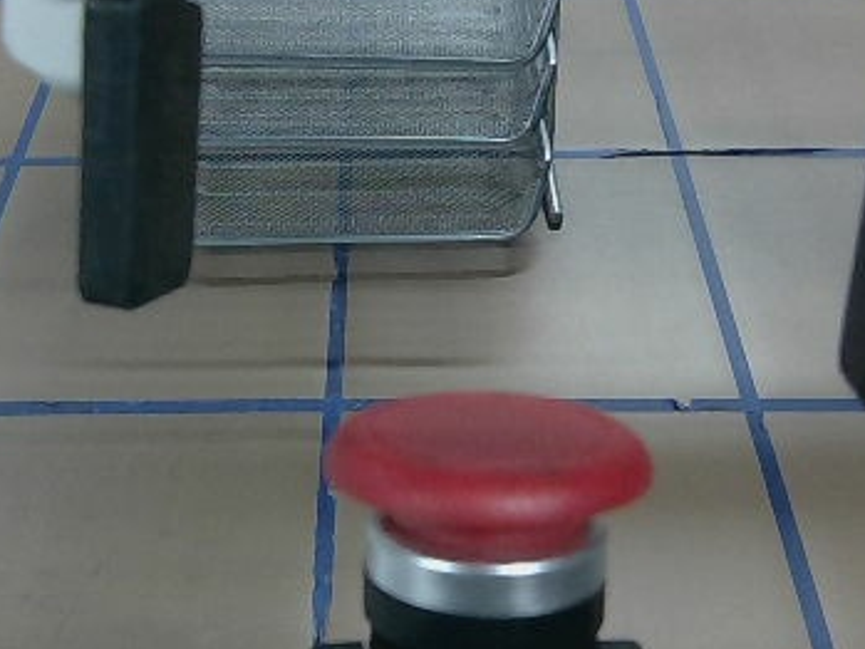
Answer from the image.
Set the gripper width for the red cap: how wide is it? A rough figure will do. Reply in plain English.
Answer:
To fit around the red cap, the fingers should spread 0.04 metres.
